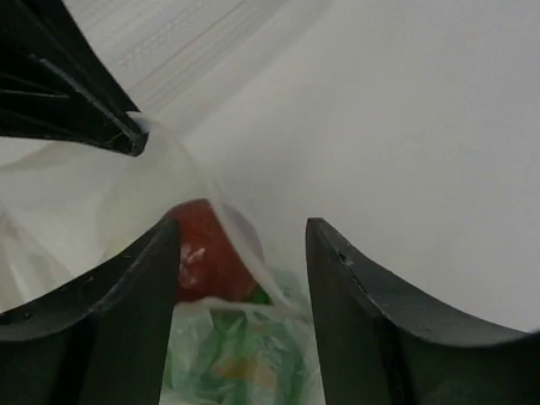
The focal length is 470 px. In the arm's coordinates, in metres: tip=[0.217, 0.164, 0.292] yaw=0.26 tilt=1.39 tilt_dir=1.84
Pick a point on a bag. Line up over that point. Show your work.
Bag: at (55, 210)
Spot straight below the gripper: (256, 354)
Offset right in the image ≈ -0.198 m
Offset up in the image ≈ 0.133 m
Image right, in the arm's axes = (cos(yaw), sin(yaw)) = (cos(0.26), sin(0.26)) = (0.966, 0.257)
Image up, in the arm's axes = (-sin(yaw), cos(yaw)) = (-0.257, 0.966)
Move = offset right · image right + offset up · image up = -0.198 · (0.966, 0.257) + 0.133 · (-0.257, 0.966) = (-0.225, 0.078) m
Goal = tip + move = (0.217, 0.164) + (-0.225, 0.078) = (-0.008, 0.242) m
Distance to move = √((-0.225)² + 0.078²) = 0.238 m
Lined up to begin with (within 0.02 m)? 0.238 ≥ 0.02, so no
